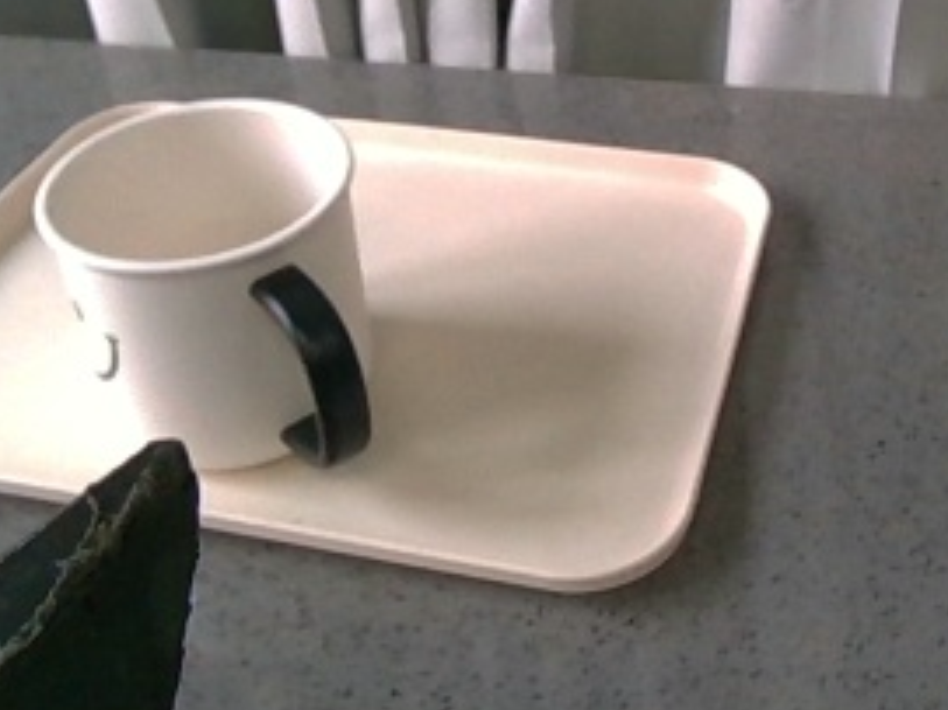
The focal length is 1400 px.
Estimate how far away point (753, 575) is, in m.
0.402
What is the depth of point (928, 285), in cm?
52.0
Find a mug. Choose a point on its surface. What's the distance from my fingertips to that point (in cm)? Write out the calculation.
Where the fingertips would meet: at (772, 490), depth ≈ 10.0 cm
Mug: at (197, 229), depth ≈ 45.7 cm
Ahead = object depth - fingertip depth = 45.7 - 10.0 = 35.7 cm
Right of the fingertips ≈ -16.1 cm
Down from the fingertips ≈ -0.6 cm
Total distance = √(ahead² + right² + down²) = √(35.7² + (-16.1)² + (-0.6)²) = 39.2 cm
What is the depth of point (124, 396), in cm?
43.2
